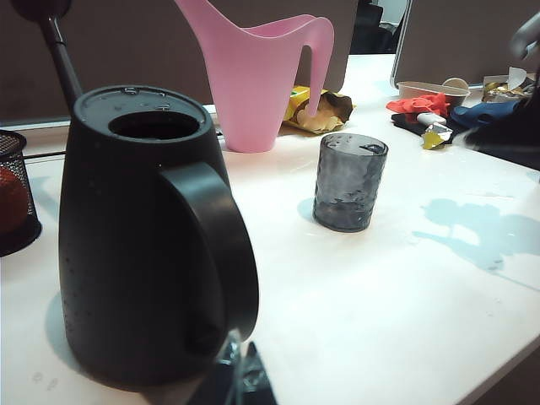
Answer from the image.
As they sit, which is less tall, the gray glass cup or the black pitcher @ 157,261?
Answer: the gray glass cup
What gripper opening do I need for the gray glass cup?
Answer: 2.7 inches
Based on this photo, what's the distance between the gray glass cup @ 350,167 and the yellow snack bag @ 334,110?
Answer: 16.9 inches
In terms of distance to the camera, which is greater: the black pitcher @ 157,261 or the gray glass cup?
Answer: the gray glass cup
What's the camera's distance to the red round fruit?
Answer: 14.2 inches
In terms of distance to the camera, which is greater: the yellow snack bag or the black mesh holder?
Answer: the yellow snack bag
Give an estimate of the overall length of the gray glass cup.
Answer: 4.6 inches
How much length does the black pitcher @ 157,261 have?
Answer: 7.8 inches
